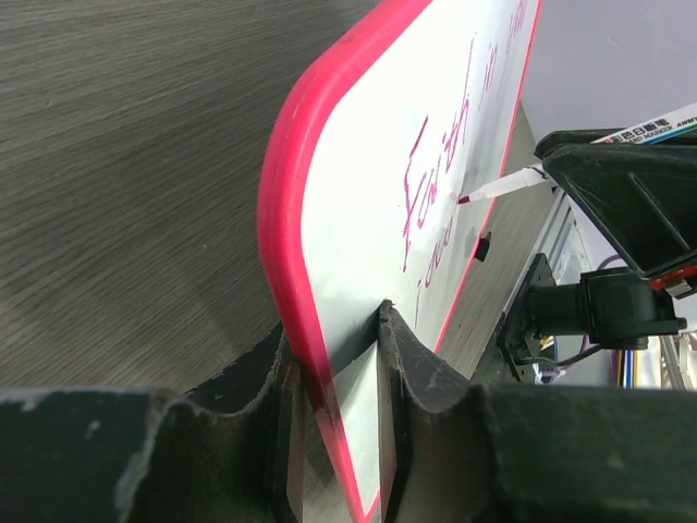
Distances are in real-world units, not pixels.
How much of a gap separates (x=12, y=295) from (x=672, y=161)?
0.926ft

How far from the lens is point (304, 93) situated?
67 mm

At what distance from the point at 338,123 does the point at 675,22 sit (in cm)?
69.1

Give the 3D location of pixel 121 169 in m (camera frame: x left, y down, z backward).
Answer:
(0.111, -0.046, -0.206)

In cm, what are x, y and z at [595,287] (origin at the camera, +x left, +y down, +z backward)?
(-27.1, 2.6, -46.8)

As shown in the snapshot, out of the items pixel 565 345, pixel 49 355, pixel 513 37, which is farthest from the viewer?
pixel 565 345

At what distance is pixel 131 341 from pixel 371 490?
0.14m

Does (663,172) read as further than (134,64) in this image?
No

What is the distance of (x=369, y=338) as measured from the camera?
14.2 centimetres

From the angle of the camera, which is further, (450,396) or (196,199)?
(196,199)

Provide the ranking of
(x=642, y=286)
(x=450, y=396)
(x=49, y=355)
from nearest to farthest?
(x=450, y=396)
(x=49, y=355)
(x=642, y=286)

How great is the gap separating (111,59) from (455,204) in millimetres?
190

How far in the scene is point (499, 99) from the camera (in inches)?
10.96

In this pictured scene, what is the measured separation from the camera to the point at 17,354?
168mm

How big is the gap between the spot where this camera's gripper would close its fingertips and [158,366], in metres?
0.11

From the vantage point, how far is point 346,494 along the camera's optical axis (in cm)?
18.3

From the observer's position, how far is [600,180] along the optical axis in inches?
7.86

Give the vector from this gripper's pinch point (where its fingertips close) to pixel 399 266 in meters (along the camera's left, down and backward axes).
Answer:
(-0.021, -0.017, -0.001)

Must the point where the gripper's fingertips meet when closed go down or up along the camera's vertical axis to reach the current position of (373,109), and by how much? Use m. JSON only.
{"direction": "up", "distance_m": 0.051}

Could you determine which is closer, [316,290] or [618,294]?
[316,290]

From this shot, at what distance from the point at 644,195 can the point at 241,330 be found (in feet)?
0.71

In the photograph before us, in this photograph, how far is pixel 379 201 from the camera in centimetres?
11.1

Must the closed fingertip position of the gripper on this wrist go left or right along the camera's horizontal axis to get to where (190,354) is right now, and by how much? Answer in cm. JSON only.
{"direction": "left", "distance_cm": 7.9}

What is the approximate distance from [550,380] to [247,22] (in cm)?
54.0

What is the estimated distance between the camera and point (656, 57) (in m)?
0.57

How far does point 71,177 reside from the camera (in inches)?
7.48

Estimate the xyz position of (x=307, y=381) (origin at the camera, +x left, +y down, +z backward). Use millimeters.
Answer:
(11, 30, -110)
